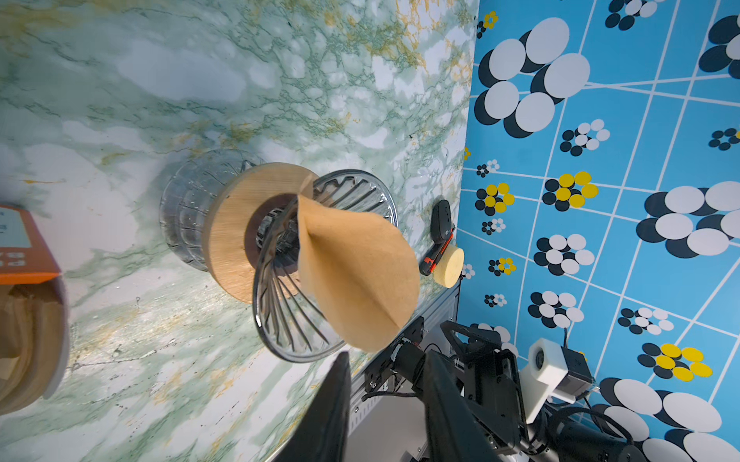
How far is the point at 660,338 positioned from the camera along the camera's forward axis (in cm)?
51.5

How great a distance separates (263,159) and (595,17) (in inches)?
24.96

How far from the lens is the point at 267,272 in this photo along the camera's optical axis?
0.13 meters

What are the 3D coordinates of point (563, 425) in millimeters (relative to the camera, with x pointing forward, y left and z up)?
(309, -228, -215)

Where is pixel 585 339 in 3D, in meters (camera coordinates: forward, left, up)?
(0.614, -0.519, -0.245)

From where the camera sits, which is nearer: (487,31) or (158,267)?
(158,267)

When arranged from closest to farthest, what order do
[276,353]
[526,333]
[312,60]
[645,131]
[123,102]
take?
[276,353]
[123,102]
[312,60]
[645,131]
[526,333]

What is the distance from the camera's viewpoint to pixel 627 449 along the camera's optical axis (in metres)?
0.26

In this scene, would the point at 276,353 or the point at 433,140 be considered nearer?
the point at 276,353

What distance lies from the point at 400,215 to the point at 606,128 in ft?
1.43

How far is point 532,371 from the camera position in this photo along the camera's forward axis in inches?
10.98

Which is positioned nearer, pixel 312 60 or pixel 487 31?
pixel 312 60

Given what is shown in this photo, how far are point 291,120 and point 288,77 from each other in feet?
0.13

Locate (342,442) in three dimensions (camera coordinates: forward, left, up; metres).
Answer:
(0.083, 0.008, -0.059)

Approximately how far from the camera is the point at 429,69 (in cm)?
44.5

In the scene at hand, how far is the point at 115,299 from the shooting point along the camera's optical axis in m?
0.23

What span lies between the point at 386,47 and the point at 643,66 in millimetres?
468

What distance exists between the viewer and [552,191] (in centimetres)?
57.2

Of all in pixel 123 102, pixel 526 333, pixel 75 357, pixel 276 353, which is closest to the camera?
pixel 276 353

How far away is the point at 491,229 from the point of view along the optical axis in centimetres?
69.4

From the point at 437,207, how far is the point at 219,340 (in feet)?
1.46

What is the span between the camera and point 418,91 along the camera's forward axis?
1.433 ft

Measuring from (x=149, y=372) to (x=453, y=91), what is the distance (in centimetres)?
60.0
